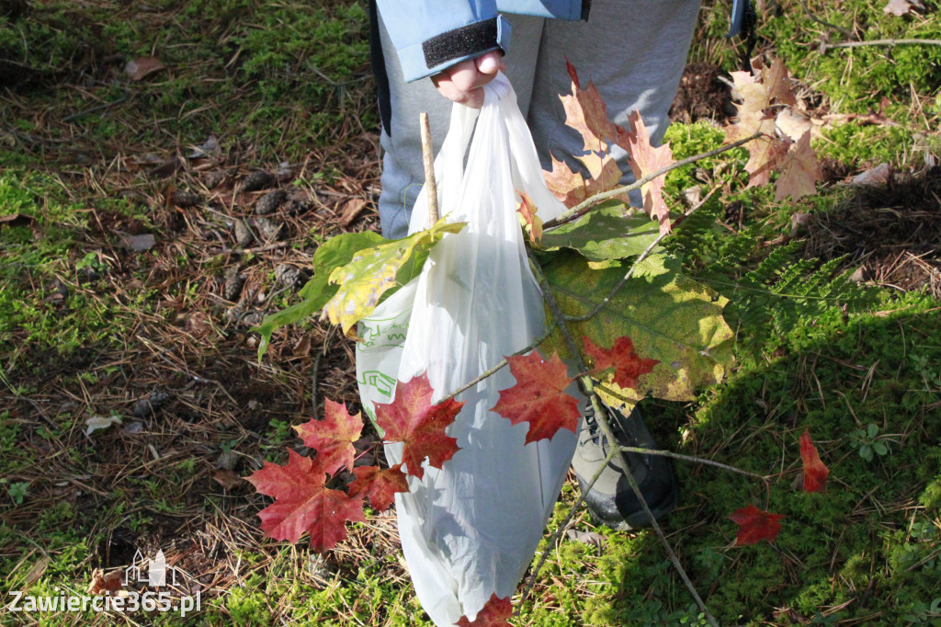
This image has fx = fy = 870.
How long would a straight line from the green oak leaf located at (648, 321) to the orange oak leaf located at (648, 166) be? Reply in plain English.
That's roughly 131mm.

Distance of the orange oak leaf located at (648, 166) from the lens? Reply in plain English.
About 728mm from the camera.

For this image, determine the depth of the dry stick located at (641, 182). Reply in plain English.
I'd estimate 699mm.

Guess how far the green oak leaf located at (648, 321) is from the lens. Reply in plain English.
It's 748mm away.

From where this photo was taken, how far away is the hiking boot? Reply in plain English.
The camera is 1018mm from the hiking boot.

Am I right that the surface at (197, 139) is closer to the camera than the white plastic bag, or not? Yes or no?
No.

